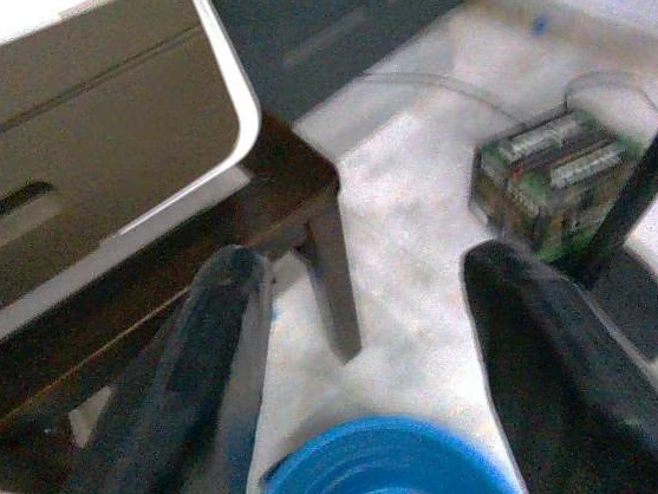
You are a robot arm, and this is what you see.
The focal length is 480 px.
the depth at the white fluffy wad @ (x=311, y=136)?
No white fluffy wad in view, so I can't say.
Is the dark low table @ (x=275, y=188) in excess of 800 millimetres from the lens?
No
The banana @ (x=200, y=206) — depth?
No banana in view, so I can't say.
